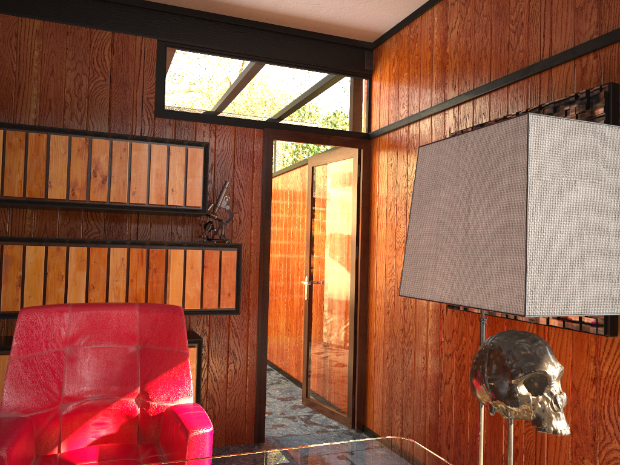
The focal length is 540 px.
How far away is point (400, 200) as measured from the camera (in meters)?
3.21

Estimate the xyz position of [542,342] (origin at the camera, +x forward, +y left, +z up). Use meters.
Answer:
(0.88, -0.38, -0.18)

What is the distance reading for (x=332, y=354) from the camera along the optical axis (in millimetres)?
3806

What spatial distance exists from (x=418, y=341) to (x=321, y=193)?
4.84ft

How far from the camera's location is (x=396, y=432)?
3.15 m

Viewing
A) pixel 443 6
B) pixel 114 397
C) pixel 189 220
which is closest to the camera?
pixel 114 397

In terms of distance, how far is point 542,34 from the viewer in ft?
7.25

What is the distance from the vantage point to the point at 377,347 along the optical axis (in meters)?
3.40

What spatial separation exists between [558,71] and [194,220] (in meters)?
2.04

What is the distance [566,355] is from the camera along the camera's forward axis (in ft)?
6.68

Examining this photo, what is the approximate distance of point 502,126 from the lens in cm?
78

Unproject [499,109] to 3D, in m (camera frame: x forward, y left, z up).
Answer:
(2.43, -0.86, 0.56)

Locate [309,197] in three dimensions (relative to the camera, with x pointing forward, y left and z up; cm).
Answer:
(416, 1, 27)

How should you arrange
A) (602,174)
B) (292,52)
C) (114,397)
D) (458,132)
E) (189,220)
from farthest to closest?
(292,52) > (189,220) > (458,132) > (114,397) > (602,174)

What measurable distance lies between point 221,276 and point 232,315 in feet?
1.40

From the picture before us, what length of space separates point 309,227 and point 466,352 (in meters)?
1.83

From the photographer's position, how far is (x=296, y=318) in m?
4.80

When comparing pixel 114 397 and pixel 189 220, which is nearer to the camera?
pixel 114 397

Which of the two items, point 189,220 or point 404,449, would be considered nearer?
point 404,449

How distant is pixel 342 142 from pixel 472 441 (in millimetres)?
1934

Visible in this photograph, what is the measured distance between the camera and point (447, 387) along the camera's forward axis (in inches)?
107

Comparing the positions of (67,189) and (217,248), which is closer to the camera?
(67,189)

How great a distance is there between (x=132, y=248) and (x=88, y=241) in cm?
21
